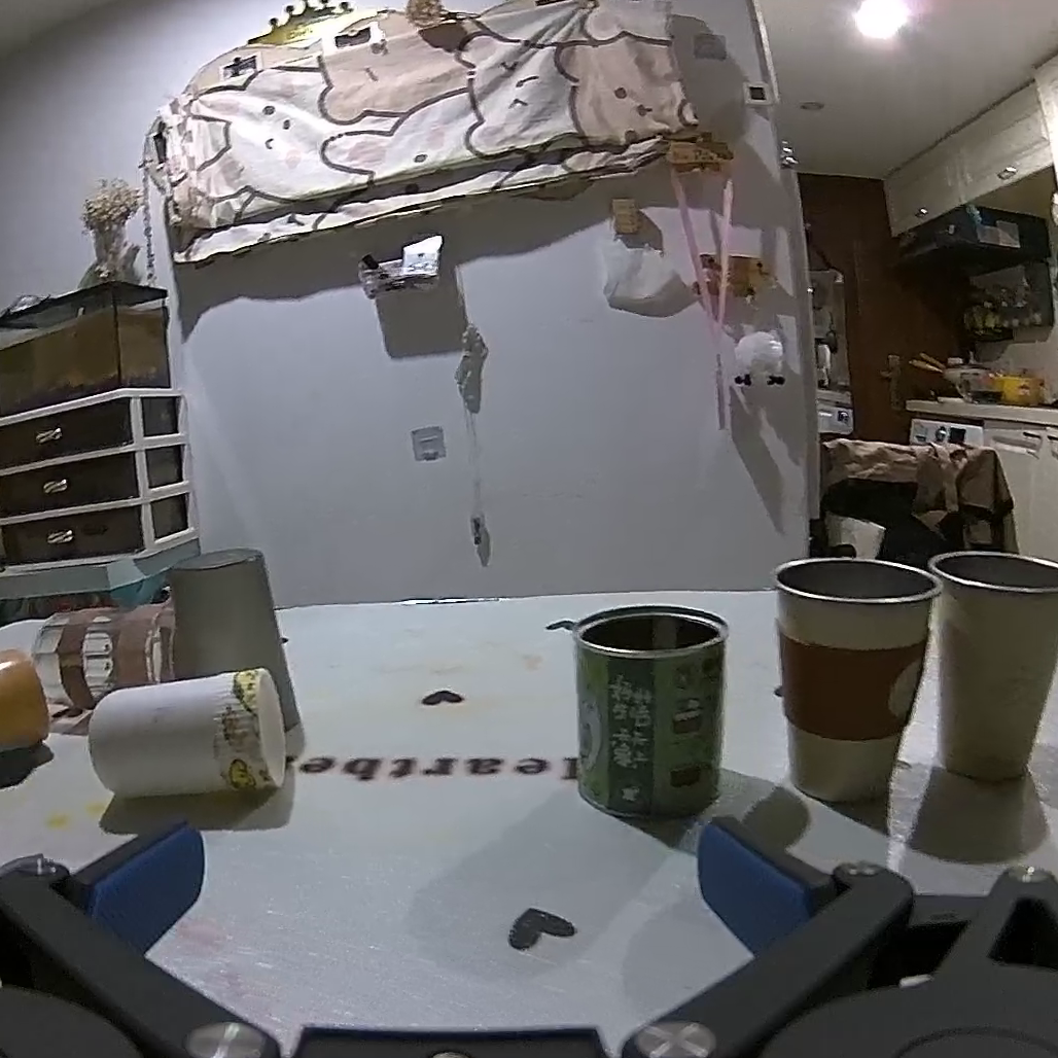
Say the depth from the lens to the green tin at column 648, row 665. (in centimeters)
The camera is separated from the green tin at column 648, row 665 by 31.4 cm.
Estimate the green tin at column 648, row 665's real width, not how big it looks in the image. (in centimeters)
To grasp the green tin at column 648, row 665, the gripper must open about 6.5 cm.
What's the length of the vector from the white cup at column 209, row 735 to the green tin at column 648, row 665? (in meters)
The Euclidean distance from the white cup at column 209, row 735 to the green tin at column 648, row 665 measures 0.210 m.
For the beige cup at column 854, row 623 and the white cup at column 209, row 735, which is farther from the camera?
Out of the beige cup at column 854, row 623 and the white cup at column 209, row 735, the one further from the camera is the white cup.
